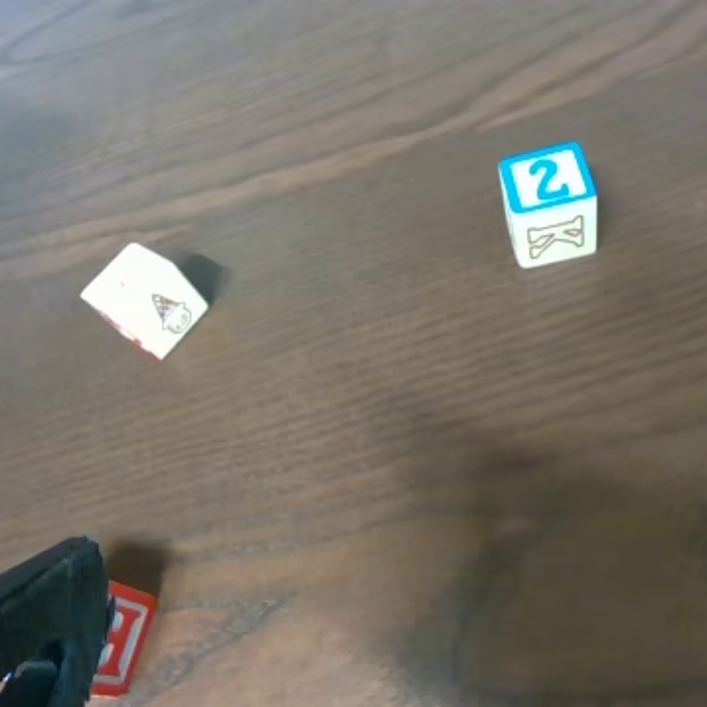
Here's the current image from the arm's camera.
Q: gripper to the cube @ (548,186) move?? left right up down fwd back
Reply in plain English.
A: The fingertips will meet the cube @ (548,186) after a gripper-frame move of 47 millimeters right, 31 millimeters up and 154 millimeters forward.
